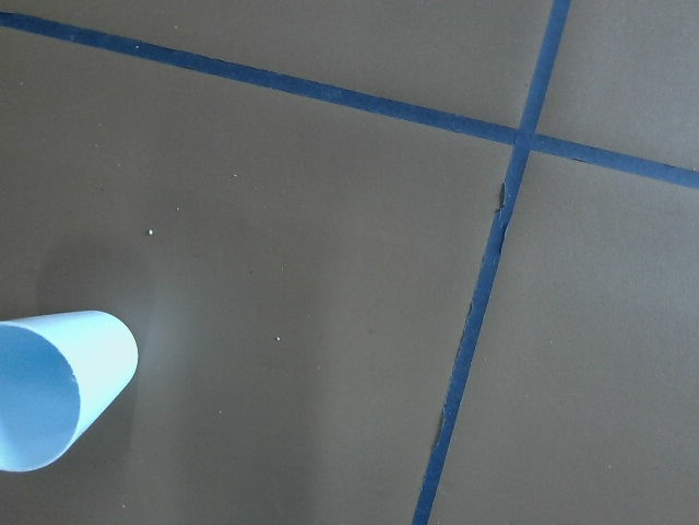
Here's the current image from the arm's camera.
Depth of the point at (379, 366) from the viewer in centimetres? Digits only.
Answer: 32.6
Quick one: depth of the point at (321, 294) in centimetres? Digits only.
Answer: 32.3
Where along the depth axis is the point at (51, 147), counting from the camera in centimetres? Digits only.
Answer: 32.0
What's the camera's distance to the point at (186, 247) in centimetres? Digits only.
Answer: 32.3
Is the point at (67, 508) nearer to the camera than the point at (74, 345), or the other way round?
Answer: point at (74, 345)
